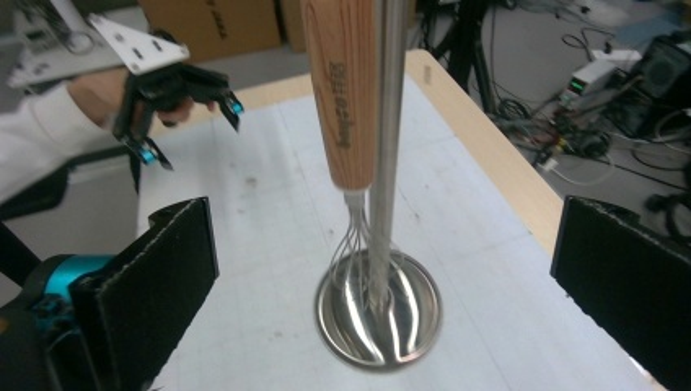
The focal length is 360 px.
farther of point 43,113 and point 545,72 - point 545,72
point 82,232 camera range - 50 in
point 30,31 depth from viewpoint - 73 in
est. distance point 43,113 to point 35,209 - 6 in
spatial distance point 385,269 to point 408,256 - 5 in
